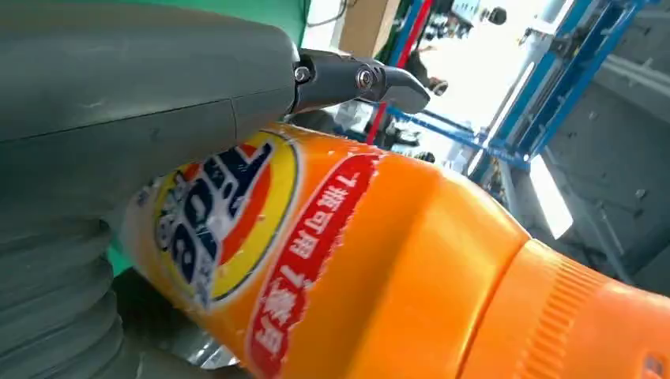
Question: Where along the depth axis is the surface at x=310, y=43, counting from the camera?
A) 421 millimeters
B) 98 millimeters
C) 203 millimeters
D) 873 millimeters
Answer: D) 873 millimeters

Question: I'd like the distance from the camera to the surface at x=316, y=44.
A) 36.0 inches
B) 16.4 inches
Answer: A) 36.0 inches

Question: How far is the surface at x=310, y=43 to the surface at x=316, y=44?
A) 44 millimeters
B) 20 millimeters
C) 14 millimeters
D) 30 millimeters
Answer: A) 44 millimeters

